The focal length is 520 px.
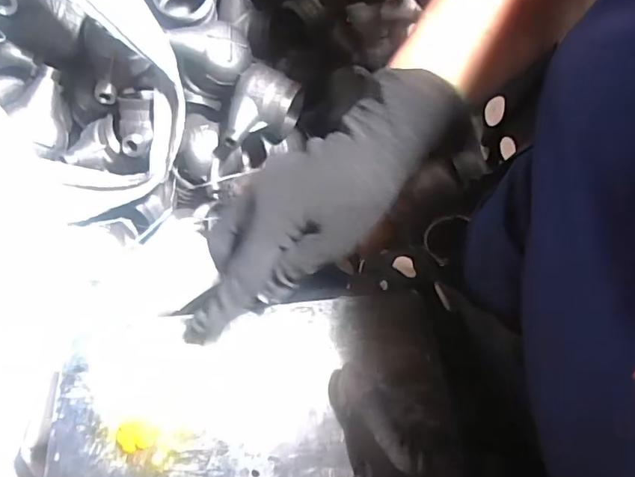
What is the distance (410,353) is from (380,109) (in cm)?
15.5

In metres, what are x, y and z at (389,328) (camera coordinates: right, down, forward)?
(0.048, 0.061, 0.344)

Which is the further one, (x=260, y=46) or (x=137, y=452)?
(x=260, y=46)

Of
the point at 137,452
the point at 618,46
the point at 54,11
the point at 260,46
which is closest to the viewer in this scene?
the point at 618,46

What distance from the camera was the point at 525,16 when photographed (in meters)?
0.308

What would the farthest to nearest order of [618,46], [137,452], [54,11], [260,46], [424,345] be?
[260,46] → [54,11] → [424,345] → [137,452] → [618,46]

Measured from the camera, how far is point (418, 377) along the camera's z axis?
0.327 metres

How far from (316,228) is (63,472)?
198mm

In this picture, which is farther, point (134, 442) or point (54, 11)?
point (54, 11)

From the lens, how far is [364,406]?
11.52 inches

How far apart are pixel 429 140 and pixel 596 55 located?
0.311ft

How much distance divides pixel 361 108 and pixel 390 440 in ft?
0.633

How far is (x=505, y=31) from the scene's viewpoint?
0.306 metres

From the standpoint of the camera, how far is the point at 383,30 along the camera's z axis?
2.333 feet

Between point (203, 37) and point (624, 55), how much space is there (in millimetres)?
573

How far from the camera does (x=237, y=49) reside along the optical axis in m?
0.702

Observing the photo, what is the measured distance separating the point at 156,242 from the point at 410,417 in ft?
1.573

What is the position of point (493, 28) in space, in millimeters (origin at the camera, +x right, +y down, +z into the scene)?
(100, -118, 303)

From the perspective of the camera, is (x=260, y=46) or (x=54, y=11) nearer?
(x=54, y=11)

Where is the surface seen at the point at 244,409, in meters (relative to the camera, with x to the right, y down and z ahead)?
(-0.045, 0.105, 0.313)

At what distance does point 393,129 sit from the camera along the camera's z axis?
301 millimetres

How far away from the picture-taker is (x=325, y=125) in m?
0.772

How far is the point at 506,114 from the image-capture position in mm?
452
